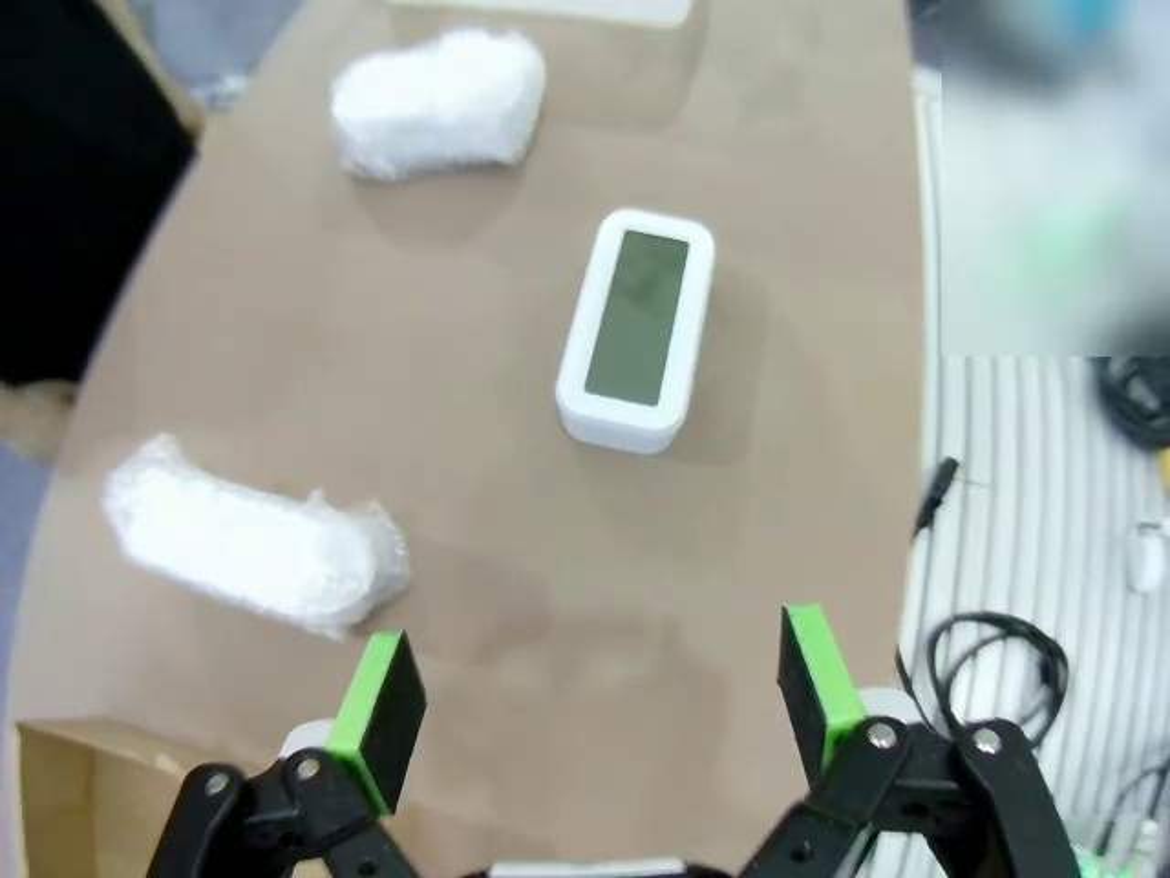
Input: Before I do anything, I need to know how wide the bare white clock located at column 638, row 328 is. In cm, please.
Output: 6.9 centimeters.
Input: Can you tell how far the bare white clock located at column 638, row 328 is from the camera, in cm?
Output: 36.0 centimeters.
